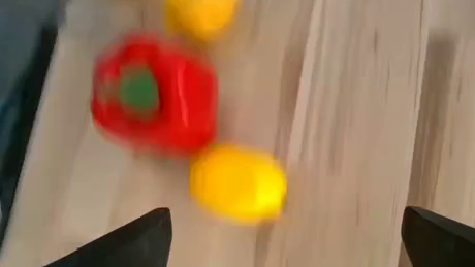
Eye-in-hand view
<question>I need the width of the red pepper.
Options: 0.07 m | 0.04 m</question>
<answer>0.07 m</answer>
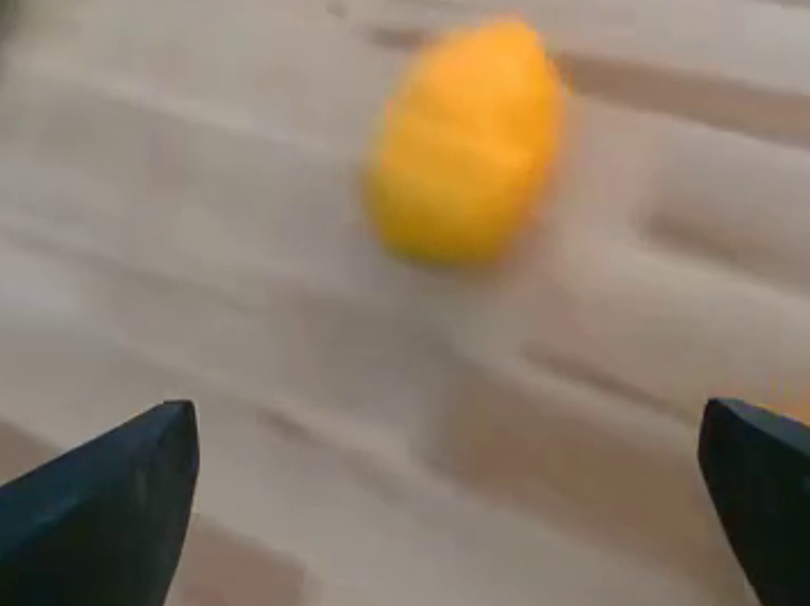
<question>I need the width of the yellow toy lemon seen at (475, 112).
Options: 0.02 m | 0.05 m | 0.01 m | 0.03 m</question>
<answer>0.05 m</answer>
